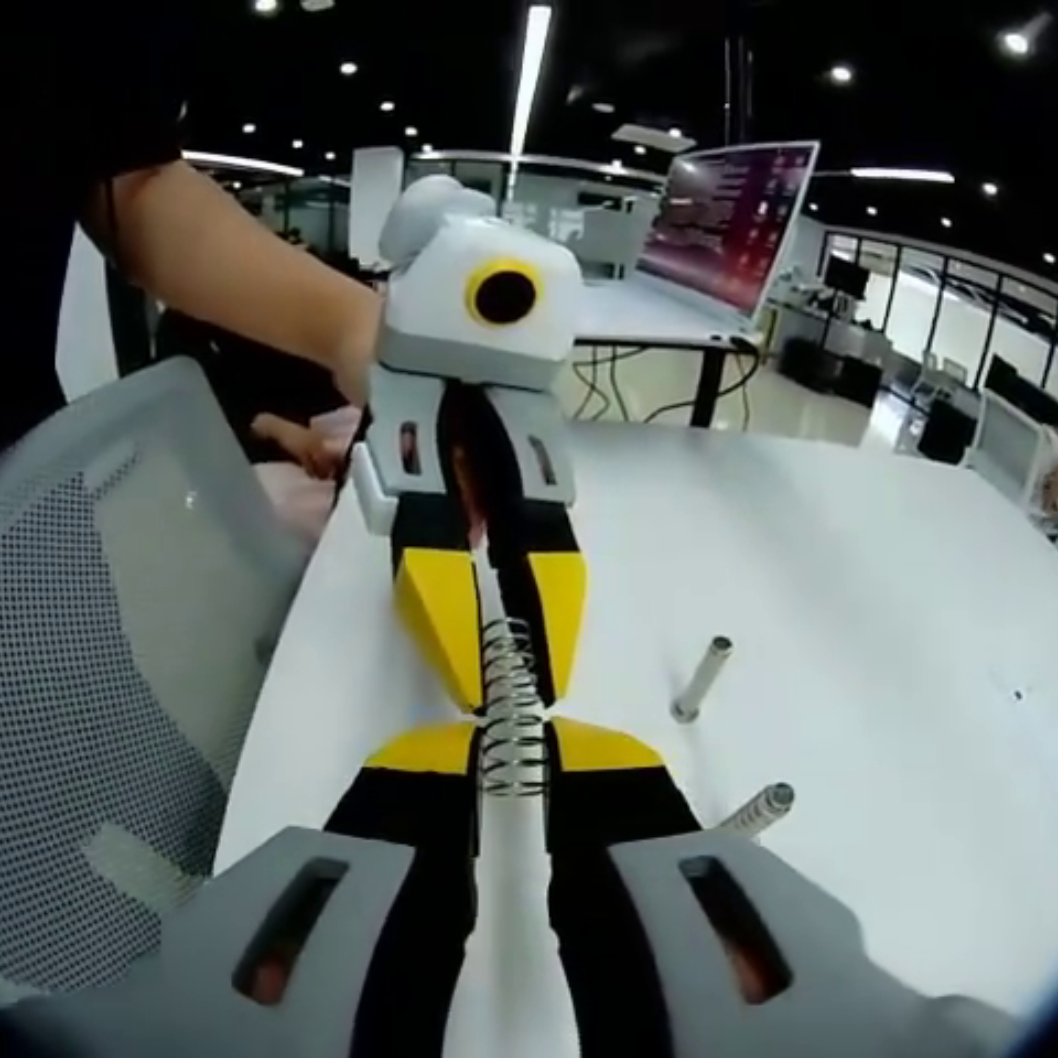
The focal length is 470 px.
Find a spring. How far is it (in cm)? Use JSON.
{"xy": [514, 743], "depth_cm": 11.2}
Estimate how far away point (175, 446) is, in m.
0.22
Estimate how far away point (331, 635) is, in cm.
26.7
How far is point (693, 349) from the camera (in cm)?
41.0
